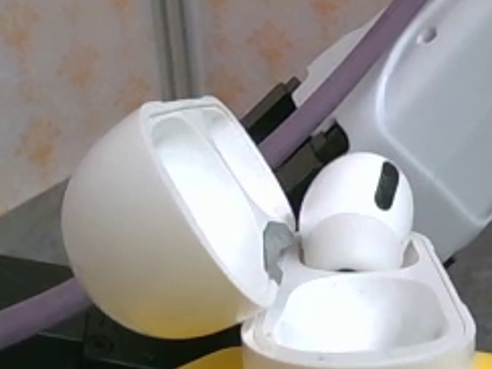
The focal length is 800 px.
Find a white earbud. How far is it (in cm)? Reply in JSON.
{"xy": [357, 207], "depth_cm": 8.3}
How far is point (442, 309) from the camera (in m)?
0.072
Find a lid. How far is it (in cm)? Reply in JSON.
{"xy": [179, 213], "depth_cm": 6.2}
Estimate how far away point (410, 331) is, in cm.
7.2
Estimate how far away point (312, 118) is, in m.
0.214
